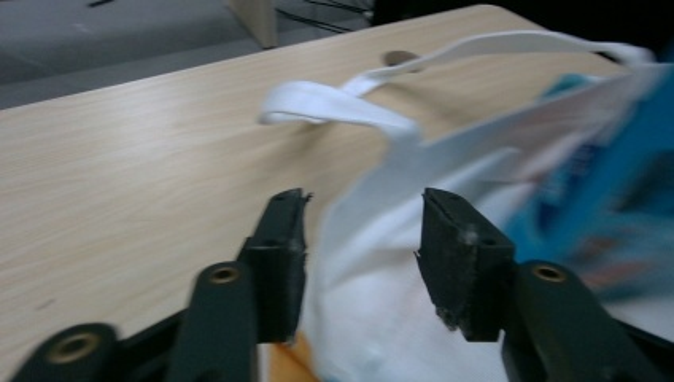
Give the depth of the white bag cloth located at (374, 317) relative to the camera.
~0.193 m.
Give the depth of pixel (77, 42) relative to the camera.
~1.636 m.
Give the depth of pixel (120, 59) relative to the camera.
~1.583 m.
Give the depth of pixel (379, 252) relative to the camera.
~0.218 m.
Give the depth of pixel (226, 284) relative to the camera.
~0.065 m.
